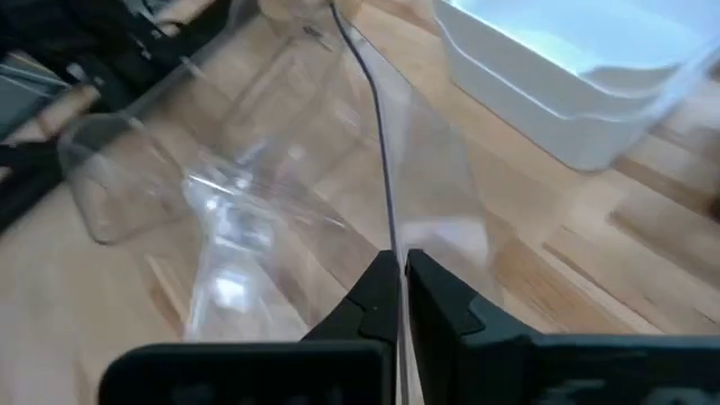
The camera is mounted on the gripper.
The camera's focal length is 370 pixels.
nearer to lens (the spot at pixel (484, 313) / the spot at pixel (233, 308)) ... the spot at pixel (484, 313)
nearer to lens (the spot at pixel (466, 110) / the spot at pixel (138, 218)) ... the spot at pixel (466, 110)
Euclidean the spot at pixel (333, 266)–the spot at pixel (138, 218) ... 254 mm
the spot at pixel (208, 300) distance from viewpoint ... 344 mm
